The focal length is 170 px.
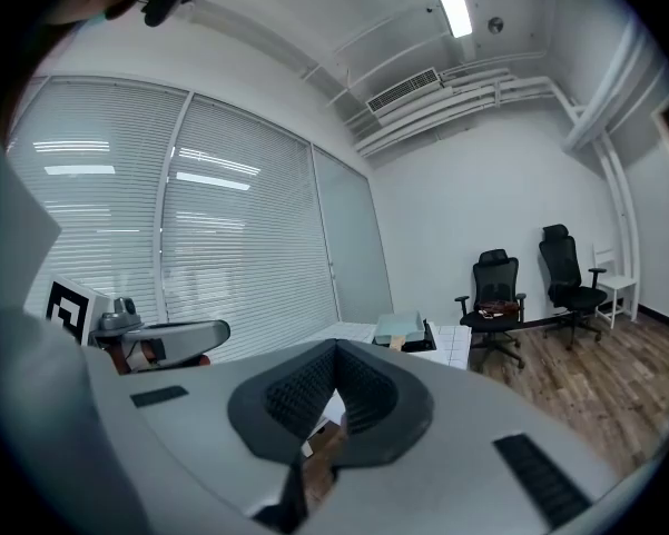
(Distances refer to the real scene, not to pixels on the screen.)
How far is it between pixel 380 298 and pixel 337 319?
75.6 centimetres

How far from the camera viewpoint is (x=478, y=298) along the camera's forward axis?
4.828 ft

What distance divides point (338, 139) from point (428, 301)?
2.357 metres

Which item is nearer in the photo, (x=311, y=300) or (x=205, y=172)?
(x=205, y=172)

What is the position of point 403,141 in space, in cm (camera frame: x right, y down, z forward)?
(99.4, -183.5, 198.6)

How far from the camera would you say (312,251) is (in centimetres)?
122.6

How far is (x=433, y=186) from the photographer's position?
5.957 feet

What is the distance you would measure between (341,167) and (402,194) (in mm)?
941

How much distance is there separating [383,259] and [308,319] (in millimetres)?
1366

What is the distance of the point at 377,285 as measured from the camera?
188.6 cm

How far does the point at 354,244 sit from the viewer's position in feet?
5.400

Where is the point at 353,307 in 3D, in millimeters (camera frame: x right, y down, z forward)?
(166, 357, 1470)

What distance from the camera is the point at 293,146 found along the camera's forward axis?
48.95 inches

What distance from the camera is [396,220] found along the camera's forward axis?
2178 millimetres

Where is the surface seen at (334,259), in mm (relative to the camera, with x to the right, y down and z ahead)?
(-1, -64, 1382)

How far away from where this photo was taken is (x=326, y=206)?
142.1cm

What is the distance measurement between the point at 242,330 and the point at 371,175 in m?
2.467

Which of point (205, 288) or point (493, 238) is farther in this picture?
point (493, 238)

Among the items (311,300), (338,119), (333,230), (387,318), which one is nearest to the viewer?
(387,318)

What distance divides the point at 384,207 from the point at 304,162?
4.501 feet

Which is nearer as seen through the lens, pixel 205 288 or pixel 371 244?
pixel 205 288

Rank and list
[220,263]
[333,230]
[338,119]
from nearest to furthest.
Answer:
[220,263]
[333,230]
[338,119]

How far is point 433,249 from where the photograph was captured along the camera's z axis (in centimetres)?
190.9
